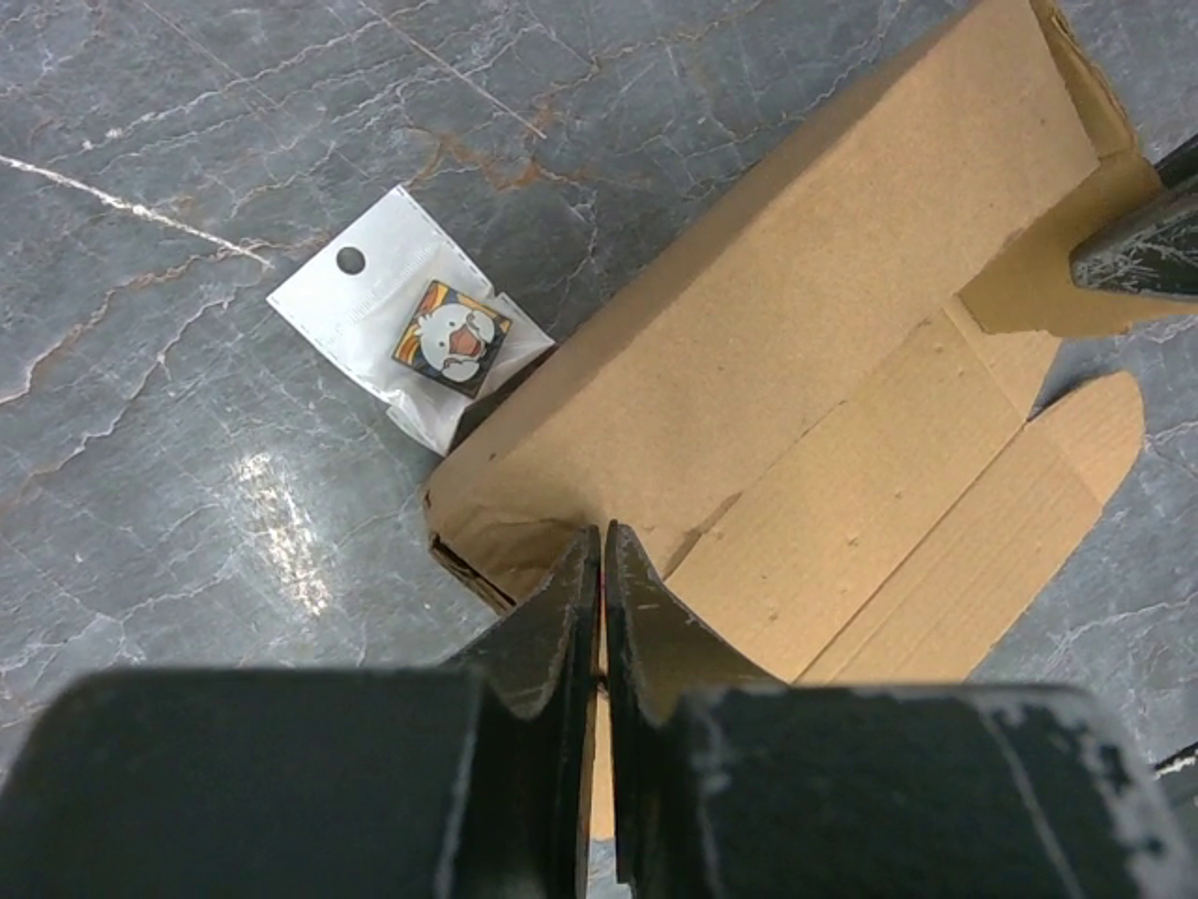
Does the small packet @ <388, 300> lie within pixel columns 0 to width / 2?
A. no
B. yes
B
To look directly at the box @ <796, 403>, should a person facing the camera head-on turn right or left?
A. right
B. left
B
